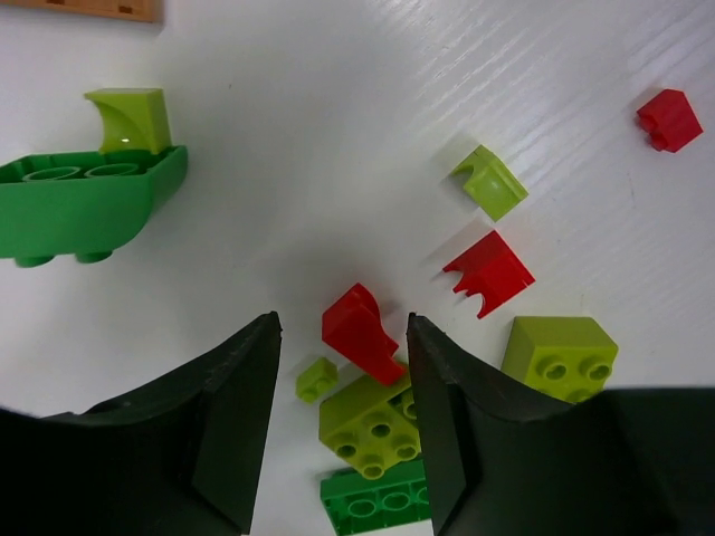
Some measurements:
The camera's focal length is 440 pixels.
Input: Which side of the image would the yellow-green brick at (369,419) move toward on its way to the green brick at (562,356), the left or the right?
Output: right
Input: which direction does the small red lego at (495,274) need to be dragged to reach the yellow-green brick at (369,419), right or left?
Output: left
Input: Image-space vertical direction needed to move the yellow-green brick at (369,419) onto the small red lego at (495,274): up or down?
Output: up
